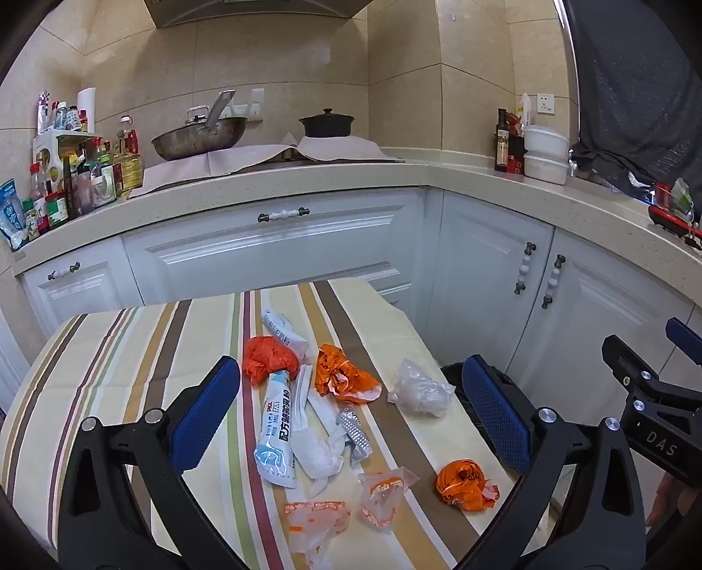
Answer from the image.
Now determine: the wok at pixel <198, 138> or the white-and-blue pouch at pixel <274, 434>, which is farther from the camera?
the wok

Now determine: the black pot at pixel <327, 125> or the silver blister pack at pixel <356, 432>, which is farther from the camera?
the black pot

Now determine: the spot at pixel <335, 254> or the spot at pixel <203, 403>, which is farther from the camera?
the spot at pixel <335, 254>

